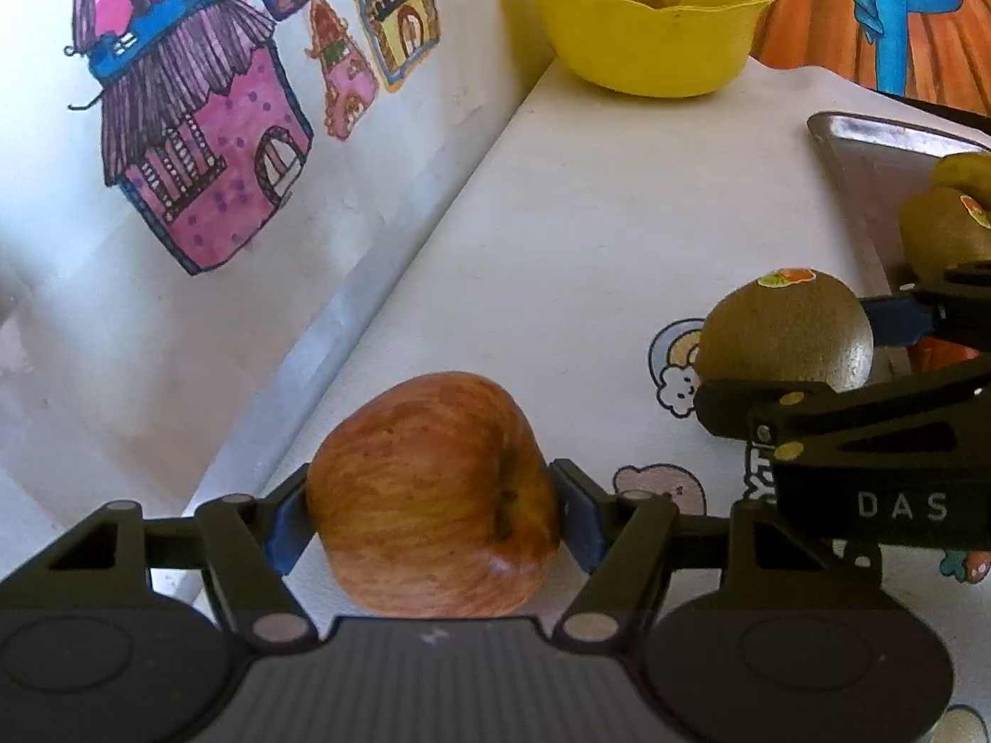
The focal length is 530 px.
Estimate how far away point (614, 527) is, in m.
0.10
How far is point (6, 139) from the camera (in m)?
0.08
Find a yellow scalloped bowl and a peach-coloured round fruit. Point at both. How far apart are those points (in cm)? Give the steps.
Yellow scalloped bowl: pixel (628, 46), depth ≈ 29.8 cm
Peach-coloured round fruit: pixel (430, 496), depth ≈ 10.3 cm
Offset in the image plane ≈ 26.8 cm
Depth offset = 29.8 − 10.3 = 19.5 cm
Distance = √(offset in the image plane² + depth offset²) = √(26.8² + 19.5²) = 33.1 cm
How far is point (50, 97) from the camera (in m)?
0.09
